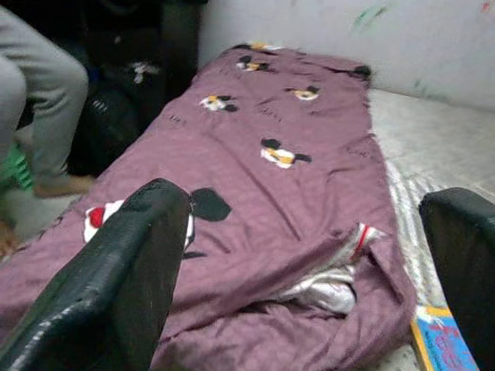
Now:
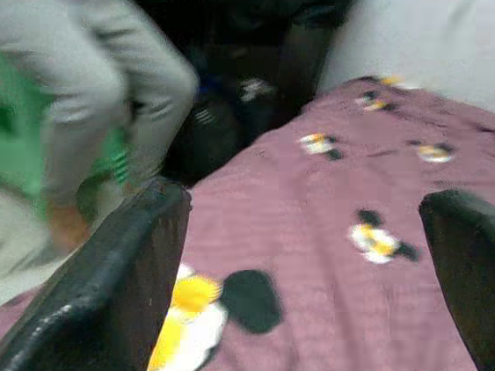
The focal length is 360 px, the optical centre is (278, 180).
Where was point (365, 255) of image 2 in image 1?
[274, 165]
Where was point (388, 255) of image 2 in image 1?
[289, 162]
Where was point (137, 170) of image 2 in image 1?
[47, 166]
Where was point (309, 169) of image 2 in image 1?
[214, 121]
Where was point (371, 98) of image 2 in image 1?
[246, 61]
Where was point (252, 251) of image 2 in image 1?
[194, 179]
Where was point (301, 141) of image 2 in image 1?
[200, 103]
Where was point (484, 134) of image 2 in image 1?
[339, 75]
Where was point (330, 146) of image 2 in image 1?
[225, 103]
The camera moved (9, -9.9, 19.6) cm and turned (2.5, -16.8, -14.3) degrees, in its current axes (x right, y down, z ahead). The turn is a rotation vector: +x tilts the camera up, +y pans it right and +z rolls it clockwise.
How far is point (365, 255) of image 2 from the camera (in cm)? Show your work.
Same point in image 1: (274, 165)
Lens distortion: small
Corrected for the turn = (274, 165) rotated by (-2.5, 16.8, 14.3) degrees = (383, 193)
Parallax in y = 193 − 255 = -62 px
Pixels from centre = 193 − 180 = 13 px
Depth = (focal length × move down − pixels from centre × move ahead) ÷ parallax = (360 × (-9.9) − 13 × 19.6) ÷ (-62) = (-3564 − 254.8) ÷ (-62) = -3818.8 ÷ (-62) = 61.6 cm
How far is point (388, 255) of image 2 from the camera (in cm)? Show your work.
Same point in image 1: (289, 162)
Lens distortion: small
Corrected for the turn = (289, 162) rotated by (-2.5, 16.8, 14.3) degrees = (400, 194)
Parallax in y = 194 − 255 = -61 px
Pixels from centre = 194 − 180 = 14 px
Depth = (focal length × move down − pixels from centre × move ahead) ÷ parallax = (360 × (-9.9) − 14 × 19.6) ÷ (-61) = (-3564 − 274.4) ÷ (-61) = -3838.4 ÷ (-61) = 62.9 cm
